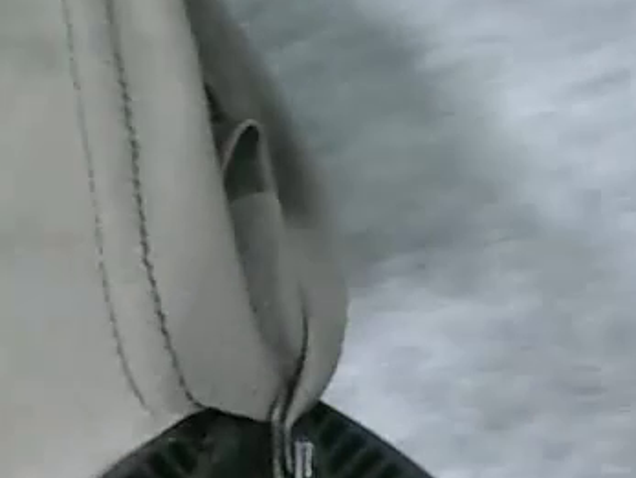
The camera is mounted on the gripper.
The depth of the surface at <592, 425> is 0.193 m.
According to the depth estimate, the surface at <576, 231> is 0.180 m from the camera.
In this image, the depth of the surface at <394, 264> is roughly 0.185 m.
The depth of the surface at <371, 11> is 0.171 m.
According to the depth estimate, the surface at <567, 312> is 0.185 m from the camera.
